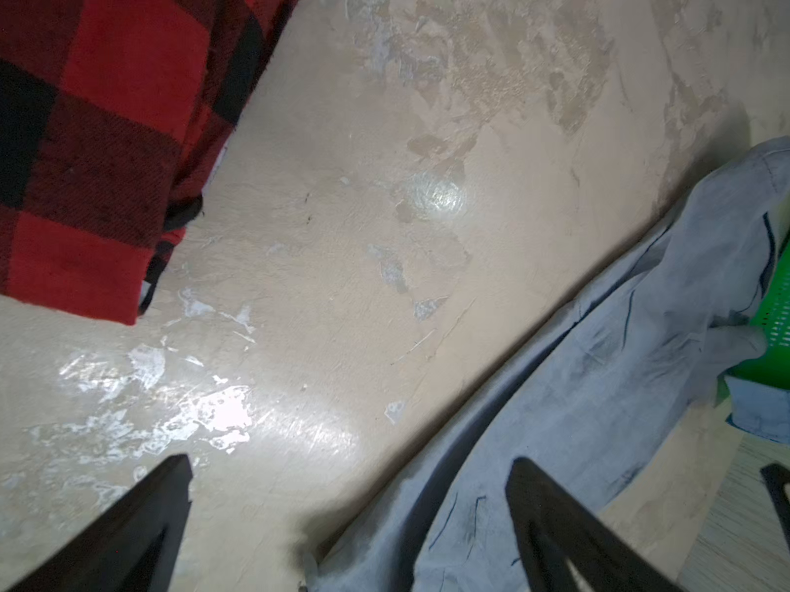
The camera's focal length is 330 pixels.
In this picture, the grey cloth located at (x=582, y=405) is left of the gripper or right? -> right
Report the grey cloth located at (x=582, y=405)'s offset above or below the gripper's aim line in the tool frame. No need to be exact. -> down by 6 in
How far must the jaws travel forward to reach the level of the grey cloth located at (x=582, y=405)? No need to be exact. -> 7 in
